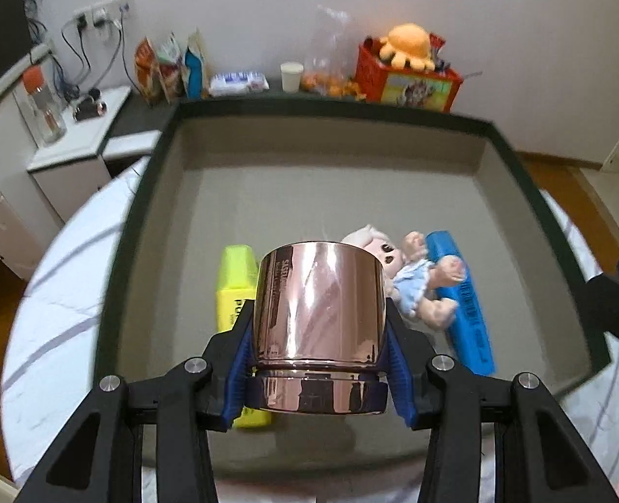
Operator: What is the depth separation between the dark-rimmed tray at x=508, y=152 and the spot at pixel x=546, y=148, the farther of the two?
Robot: roughly 124.2 centimeters
Operator: If I'm looking through this camera, how far away is the spot at pixel x=529, y=411?
Robot: roughly 5.3 centimeters
Operator: How far is the shiny rose-gold cup at x=319, y=308 from me, looking through this camera?
Robot: roughly 8.5 centimeters
Operator: What's the straight distance from the spot at pixel x=529, y=411 over to the shiny rose-gold cup at x=319, y=308?
Robot: roughly 6.6 centimeters
Operator: Quick one: depth of the yellow highlighter at x=238, y=279?
Robot: roughly 16.3 centimeters
Operator: Report the depth value at the spot at pixel x=558, y=270.
Robot: roughly 16.1 centimeters
Operator: quick q: the spot at pixel x=251, y=426 farther from cam than the spot at pixel x=336, y=402?
Robot: yes
Operator: What's the distance to the spot at pixel x=294, y=461 from the camera position?
Robot: roughly 12.9 centimeters
